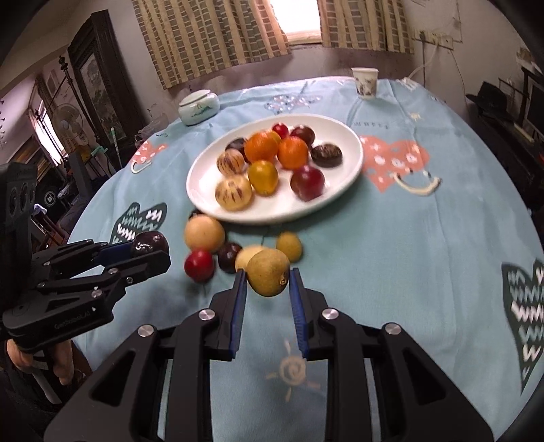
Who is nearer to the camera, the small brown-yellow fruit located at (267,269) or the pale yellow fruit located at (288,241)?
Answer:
The small brown-yellow fruit sits closer.
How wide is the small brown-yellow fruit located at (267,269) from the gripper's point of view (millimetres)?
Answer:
roughly 24 millimetres
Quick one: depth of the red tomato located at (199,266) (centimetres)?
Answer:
It's roughly 19.7 centimetres from the lens.
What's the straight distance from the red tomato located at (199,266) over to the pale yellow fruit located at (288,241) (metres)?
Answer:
approx 0.091 metres
